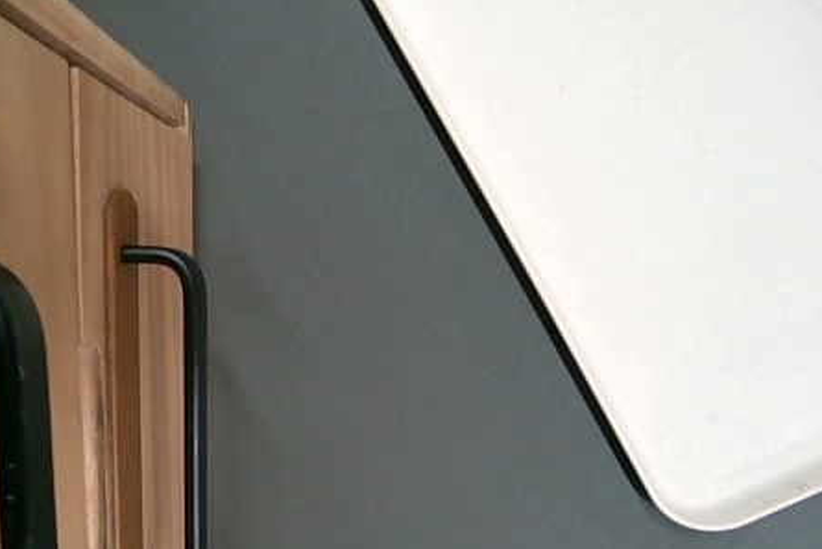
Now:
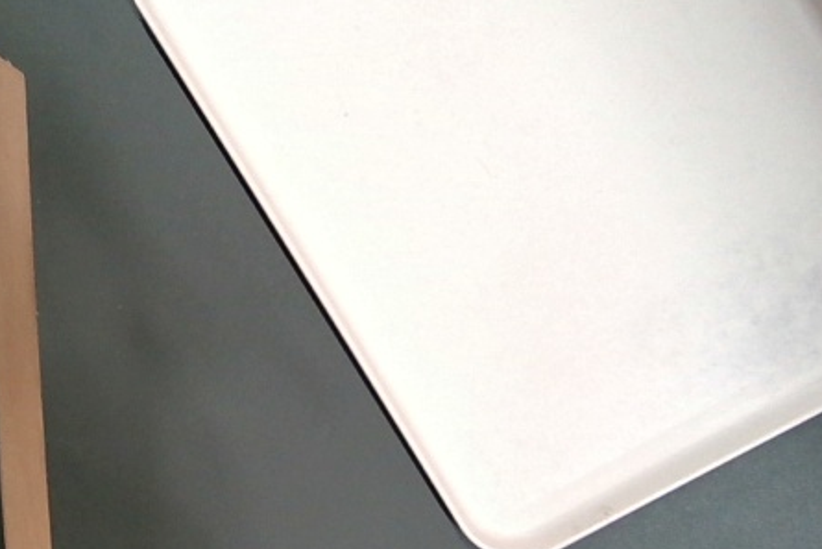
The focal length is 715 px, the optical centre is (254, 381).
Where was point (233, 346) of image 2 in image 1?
[431, 315]
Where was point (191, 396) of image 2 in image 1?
[385, 363]
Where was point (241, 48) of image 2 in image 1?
[458, 20]
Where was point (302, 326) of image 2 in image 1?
[501, 297]
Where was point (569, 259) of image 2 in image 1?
[781, 238]
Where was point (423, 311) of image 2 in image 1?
[626, 286]
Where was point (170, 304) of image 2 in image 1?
[370, 272]
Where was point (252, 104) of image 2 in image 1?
[466, 76]
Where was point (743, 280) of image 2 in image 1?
out of view
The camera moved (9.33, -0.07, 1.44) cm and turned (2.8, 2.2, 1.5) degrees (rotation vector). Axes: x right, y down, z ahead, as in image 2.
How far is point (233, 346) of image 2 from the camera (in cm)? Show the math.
In image 1: (431, 315)
Lens distortion: small
Corrected for the turn = (431, 315) rotated by (-2.8, -2.2, -1.5) degrees = (400, 346)
Shift in x = 400 - 233 = 167 px
Pixels from centre = 400 - 254 = 146 px
Depth = (focal length * move right - pixels from centre * move ahead) / shift = (715 * 9.33 - 146 * 1.44) / 167 = (6670.95 - 210.24) / 167 = 6460.71 / 167 = 38.7 cm
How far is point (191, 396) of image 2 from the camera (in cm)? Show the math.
In image 1: (385, 363)
Lens distortion: small
Corrected for the turn = (385, 363) rotated by (-2.8, -2.2, -1.5) degrees = (357, 395)
Shift in x = 357 - 191 = 166 px
Pixels from centre = 357 - 254 = 103 px
Depth = (focal length * move right - pixels from centre * move ahead) / shift = (715 * 9.33 - 103 * 1.44) / 166 = (6670.95 - 148.32) / 166 = 6522.63 / 166 = 39.3 cm
